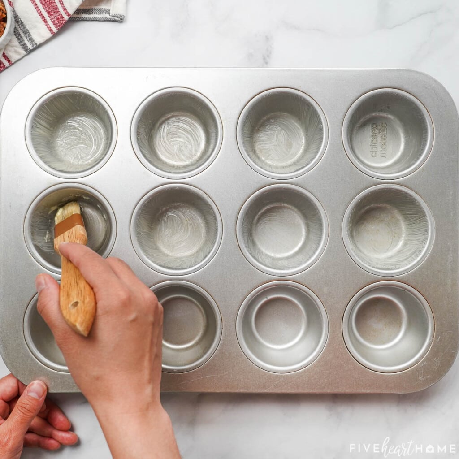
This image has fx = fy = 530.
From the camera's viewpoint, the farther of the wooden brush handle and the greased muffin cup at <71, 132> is the greased muffin cup.
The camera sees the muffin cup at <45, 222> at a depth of 45.0 centimeters.
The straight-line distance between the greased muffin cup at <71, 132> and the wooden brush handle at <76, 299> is 17.5 centimeters.
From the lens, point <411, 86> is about 44.4 centimeters away.
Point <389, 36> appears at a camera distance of 47.8 centimeters.
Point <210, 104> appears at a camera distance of 44.0 centimeters.
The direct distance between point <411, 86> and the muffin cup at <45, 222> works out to 32.9 centimeters.
